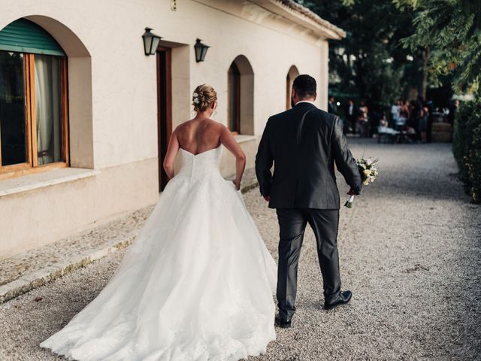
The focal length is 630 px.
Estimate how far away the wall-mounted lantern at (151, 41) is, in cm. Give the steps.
Edges: (149, 27), (149, 56)
Physical size: about 42.2 cm
Size in the image = 56 - 27 = 29 px
Depth = focal length * physical size / size in the image = 630 * 42.2 / 29 = 916.8 cm
